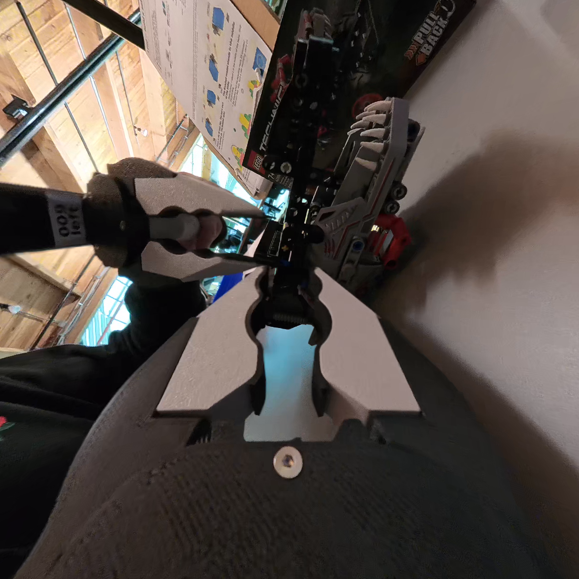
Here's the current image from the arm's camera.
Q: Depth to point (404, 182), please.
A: Roughly 19 cm.
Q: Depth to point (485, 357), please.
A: Roughly 9 cm.
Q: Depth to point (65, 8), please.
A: Roughly 272 cm.
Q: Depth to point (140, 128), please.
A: Roughly 476 cm.
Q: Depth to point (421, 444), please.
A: Roughly 6 cm.
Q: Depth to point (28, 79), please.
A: Roughly 262 cm.
